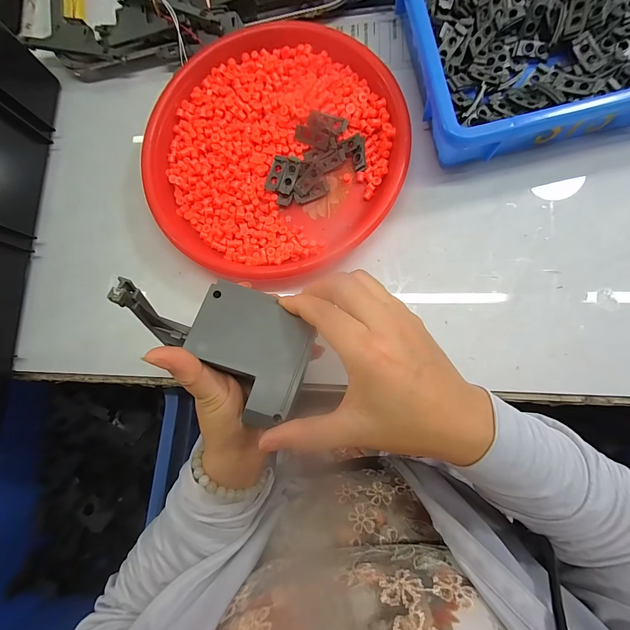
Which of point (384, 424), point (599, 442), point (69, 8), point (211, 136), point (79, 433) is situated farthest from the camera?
point (599, 442)

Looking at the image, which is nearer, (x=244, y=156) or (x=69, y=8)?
(x=244, y=156)

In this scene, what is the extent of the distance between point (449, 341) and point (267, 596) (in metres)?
0.236

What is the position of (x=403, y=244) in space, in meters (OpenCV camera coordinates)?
(0.086, -0.069, 0.302)

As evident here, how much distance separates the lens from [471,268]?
0.964 feet

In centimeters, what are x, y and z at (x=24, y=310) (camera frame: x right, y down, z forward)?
(-32.5, -0.5, 34.6)

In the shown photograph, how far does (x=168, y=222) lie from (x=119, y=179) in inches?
4.33

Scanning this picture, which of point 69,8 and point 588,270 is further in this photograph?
point 69,8

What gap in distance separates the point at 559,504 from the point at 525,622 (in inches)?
2.64

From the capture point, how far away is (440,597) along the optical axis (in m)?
0.175

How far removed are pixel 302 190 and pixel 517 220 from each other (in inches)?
8.16

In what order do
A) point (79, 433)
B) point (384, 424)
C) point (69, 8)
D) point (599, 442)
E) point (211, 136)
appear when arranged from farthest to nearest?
point (599, 442) → point (79, 433) → point (69, 8) → point (211, 136) → point (384, 424)

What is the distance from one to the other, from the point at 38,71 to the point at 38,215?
0.161 meters

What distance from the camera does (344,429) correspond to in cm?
17.2

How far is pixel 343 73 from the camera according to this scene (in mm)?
312

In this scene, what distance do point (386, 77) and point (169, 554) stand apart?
456 millimetres

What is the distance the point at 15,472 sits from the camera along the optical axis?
2.118ft

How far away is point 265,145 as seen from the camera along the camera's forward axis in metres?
0.318

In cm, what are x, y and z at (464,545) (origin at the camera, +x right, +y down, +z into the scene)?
(9.6, 14.9, 20.0)

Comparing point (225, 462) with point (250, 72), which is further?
point (250, 72)

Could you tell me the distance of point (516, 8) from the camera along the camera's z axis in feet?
0.964

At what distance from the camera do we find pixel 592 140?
0.291 m

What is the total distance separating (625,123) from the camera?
27.7cm
